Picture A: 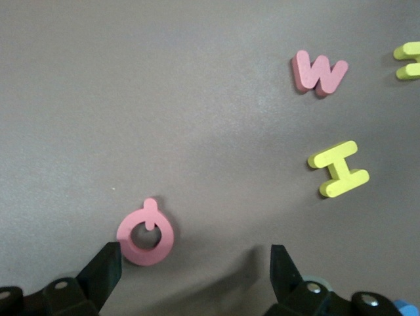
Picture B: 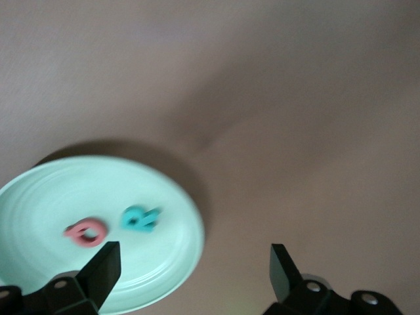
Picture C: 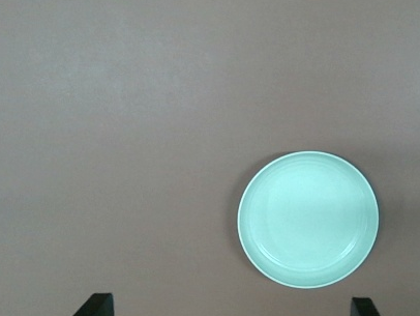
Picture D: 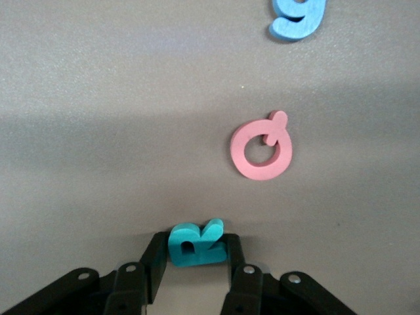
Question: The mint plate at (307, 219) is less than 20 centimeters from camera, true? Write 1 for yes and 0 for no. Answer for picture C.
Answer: 0

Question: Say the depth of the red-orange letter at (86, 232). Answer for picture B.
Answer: 25.7 centimeters

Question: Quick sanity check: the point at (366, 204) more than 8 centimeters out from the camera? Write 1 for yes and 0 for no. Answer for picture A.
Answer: 1

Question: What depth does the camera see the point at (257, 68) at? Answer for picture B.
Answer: 22.7 centimeters

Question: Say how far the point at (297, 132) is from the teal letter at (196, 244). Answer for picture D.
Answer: 8.5 centimeters

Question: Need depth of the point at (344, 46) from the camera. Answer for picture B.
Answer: 23.4 centimeters

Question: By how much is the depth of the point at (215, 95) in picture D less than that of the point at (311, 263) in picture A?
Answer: 3.1 centimeters

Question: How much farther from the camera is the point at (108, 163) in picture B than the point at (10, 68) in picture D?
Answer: 9.5 centimeters

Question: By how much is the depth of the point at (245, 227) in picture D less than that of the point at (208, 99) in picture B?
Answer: 7.8 centimeters

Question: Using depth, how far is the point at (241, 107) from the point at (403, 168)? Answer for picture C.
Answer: 25.2 centimeters

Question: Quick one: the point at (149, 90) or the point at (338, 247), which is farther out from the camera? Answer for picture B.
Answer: The point at (338, 247)

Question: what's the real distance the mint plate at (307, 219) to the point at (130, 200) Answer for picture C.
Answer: 26.0 centimeters

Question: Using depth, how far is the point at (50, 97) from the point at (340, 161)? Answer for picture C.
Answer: 41.6 centimeters

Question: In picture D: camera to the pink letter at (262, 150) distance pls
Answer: 14.1 centimeters

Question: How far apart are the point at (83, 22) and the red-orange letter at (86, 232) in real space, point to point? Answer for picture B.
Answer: 19.3 centimeters

